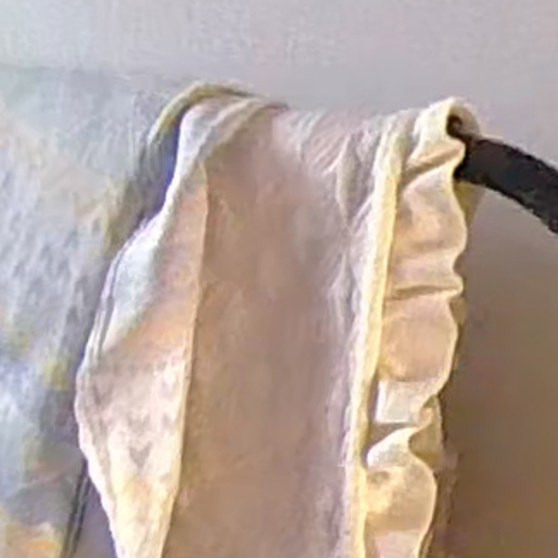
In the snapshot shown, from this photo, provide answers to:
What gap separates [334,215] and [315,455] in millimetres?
109

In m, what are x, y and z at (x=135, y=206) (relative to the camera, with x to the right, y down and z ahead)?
(-0.069, -0.035, 0.535)

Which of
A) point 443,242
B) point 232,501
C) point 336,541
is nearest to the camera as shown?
point 443,242

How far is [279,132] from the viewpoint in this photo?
1.605 ft

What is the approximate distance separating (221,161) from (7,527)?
0.269 meters

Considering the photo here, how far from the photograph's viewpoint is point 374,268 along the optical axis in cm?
45.6

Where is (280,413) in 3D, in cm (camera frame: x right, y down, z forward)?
(0.1, 6.3, 52.2)

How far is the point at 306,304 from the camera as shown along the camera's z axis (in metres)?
0.498

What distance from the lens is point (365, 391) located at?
1.504 feet

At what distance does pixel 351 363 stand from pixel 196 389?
0.113 metres

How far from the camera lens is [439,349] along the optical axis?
0.438 metres

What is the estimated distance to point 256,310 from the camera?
0.517 meters

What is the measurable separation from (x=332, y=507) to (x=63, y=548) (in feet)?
0.673

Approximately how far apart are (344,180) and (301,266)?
0.158ft

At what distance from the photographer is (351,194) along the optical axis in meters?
0.465

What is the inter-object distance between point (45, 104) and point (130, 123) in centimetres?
4.5

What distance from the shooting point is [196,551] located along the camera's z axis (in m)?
0.581

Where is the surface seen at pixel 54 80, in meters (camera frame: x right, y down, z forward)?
(-0.118, -0.104, 0.584)

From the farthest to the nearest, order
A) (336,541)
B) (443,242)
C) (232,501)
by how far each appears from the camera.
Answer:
1. (232,501)
2. (336,541)
3. (443,242)

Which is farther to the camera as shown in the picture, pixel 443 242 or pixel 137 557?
pixel 137 557

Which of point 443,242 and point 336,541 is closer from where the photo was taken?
point 443,242

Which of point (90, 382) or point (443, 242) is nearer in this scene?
point (443, 242)

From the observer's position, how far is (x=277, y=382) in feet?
1.699
